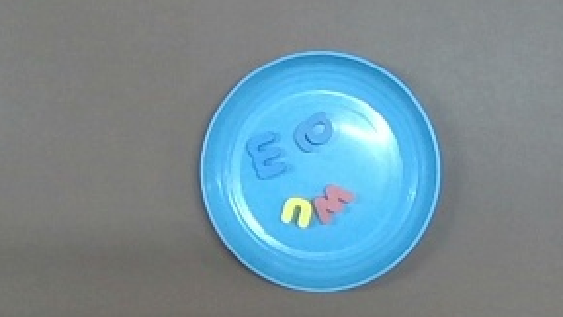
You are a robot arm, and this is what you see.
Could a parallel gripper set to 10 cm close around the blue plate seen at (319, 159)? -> No.
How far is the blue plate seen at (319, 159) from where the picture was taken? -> I'd say 25.1 in.
